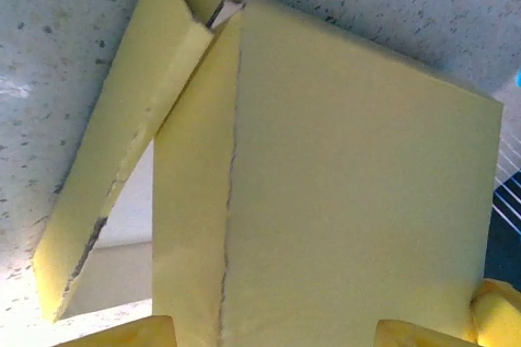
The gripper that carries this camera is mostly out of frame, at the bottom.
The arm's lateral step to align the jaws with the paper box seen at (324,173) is 13 mm to the right.
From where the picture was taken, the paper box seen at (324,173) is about 120 mm away.
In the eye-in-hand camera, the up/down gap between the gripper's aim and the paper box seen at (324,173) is 21 mm up.
